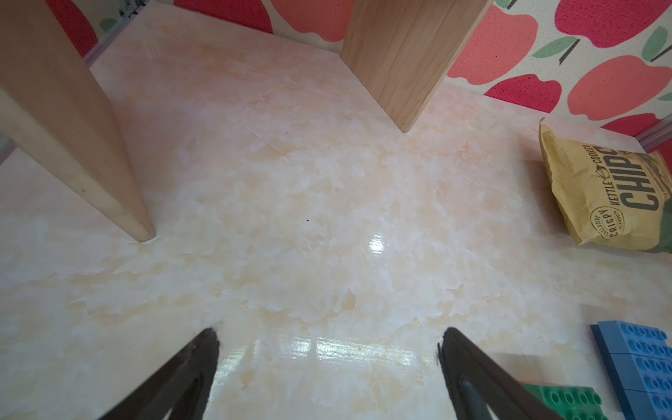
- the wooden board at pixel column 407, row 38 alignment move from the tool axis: 10.7 cm to the right, then 13.5 cm up.
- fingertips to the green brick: 21.9 cm to the right, then 15.6 cm down, then 5.1 cm forward.
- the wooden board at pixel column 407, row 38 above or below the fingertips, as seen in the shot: Above.
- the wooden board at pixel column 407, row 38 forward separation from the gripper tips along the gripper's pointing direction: 33.6 cm.
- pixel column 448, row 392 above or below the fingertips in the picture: Below.
